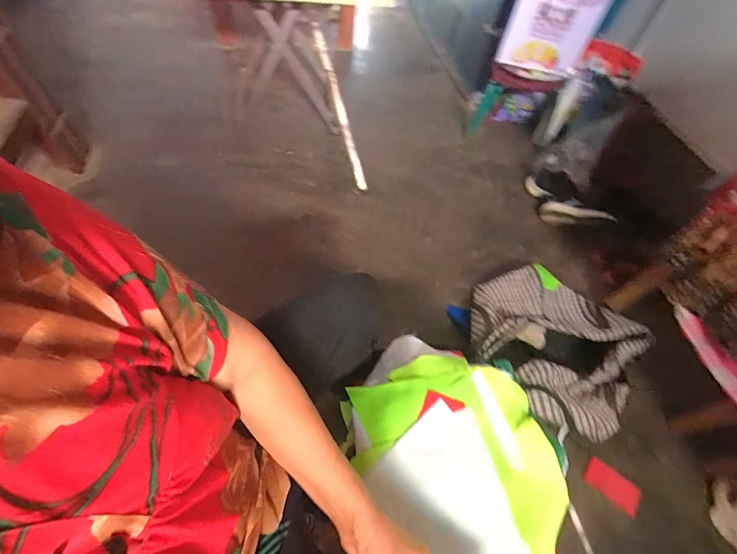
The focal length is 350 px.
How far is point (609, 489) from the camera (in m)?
0.872
